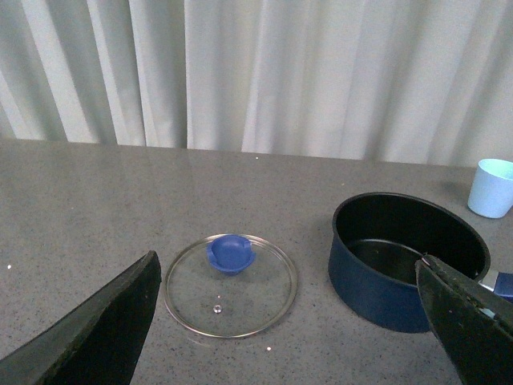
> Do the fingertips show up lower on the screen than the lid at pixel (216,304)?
No.
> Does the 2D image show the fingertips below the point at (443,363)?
No.
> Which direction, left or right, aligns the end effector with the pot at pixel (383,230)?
Right.
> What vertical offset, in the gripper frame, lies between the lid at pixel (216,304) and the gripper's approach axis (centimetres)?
Down: 23.0cm.
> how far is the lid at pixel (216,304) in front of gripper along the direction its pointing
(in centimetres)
18.7cm.
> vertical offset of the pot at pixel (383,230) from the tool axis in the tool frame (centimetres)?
Down: 20.5cm.
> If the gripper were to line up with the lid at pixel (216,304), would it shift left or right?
Left.
